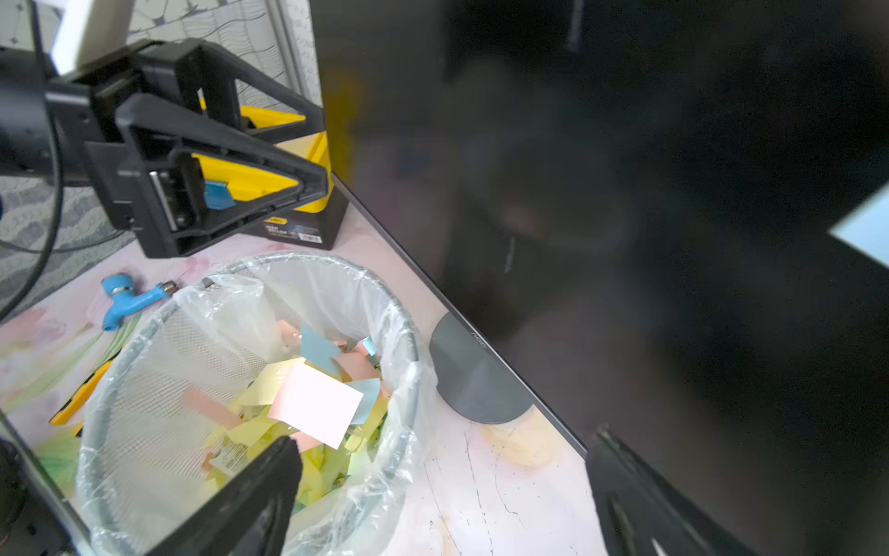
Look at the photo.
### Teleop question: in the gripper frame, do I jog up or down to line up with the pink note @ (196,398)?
To aim directly at the pink note @ (196,398), the end effector must shift, in its own frame, down.

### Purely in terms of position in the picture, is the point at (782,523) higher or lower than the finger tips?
The point at (782,523) is lower in the picture.

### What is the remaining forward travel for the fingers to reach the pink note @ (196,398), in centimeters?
The forward offset of the pink note @ (196,398) from the gripper's fingertips along the approach axis is 15cm.

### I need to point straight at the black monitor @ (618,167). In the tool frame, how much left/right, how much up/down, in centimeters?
In the gripper's frame, pointing the fingers straight at the black monitor @ (618,167) calls for a shift of 9cm to the right and 6cm up.

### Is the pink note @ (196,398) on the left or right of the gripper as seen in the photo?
The side of the gripper that the pink note @ (196,398) is on is the left.

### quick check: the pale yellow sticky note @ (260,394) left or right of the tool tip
Relative to the gripper, the pale yellow sticky note @ (260,394) is on the left.

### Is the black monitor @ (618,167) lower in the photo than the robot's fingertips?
No.

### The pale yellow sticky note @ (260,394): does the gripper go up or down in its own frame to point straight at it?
In the tool frame, the vertical direction toward the pale yellow sticky note @ (260,394) is down.

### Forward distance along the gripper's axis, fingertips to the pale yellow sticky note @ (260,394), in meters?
The approach-axis offset between the TCP and the pale yellow sticky note @ (260,394) is 0.19m.

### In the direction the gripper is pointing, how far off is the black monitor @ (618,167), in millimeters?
The axial distance from the jaws to the black monitor @ (618,167) is 103mm.

